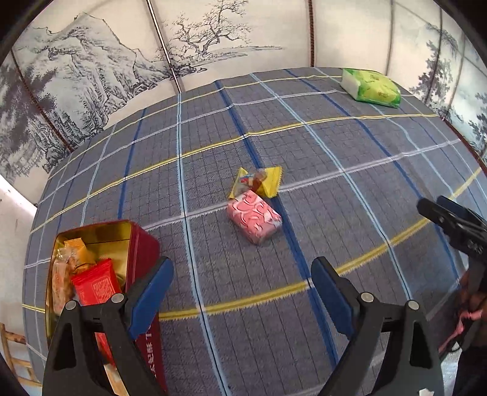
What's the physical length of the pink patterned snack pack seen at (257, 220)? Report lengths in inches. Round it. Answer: 2 in
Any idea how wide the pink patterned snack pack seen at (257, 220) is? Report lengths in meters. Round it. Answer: 0.04 m
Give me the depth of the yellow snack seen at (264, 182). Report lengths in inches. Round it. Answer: 8 in
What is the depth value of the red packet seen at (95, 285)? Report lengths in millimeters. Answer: 135 mm
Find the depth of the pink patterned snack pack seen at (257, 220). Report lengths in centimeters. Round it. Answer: 17 cm
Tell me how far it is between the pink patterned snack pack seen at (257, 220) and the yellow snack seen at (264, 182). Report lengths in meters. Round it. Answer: 0.05 m
